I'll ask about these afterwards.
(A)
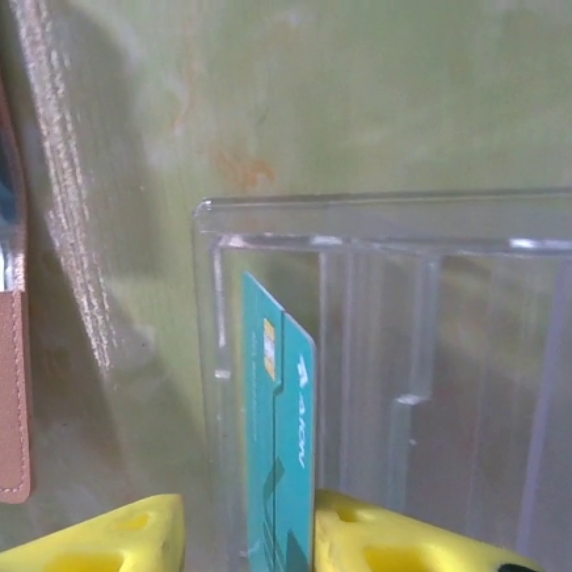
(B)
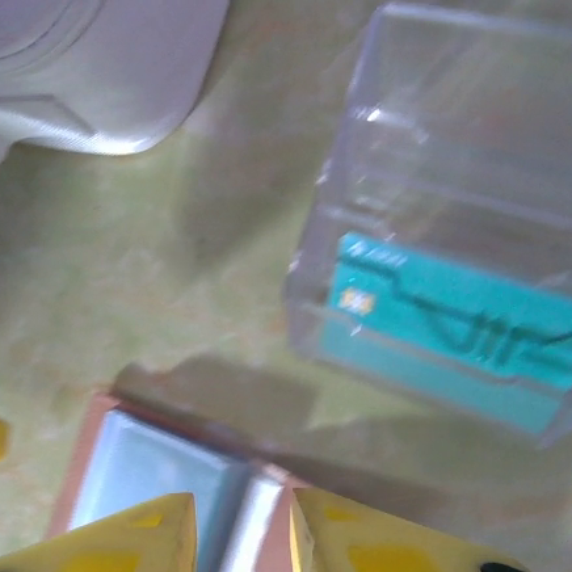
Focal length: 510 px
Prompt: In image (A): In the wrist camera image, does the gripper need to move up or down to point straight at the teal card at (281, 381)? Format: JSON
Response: {"answer": "up"}

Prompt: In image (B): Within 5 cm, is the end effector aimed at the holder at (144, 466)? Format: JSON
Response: {"answer": false}

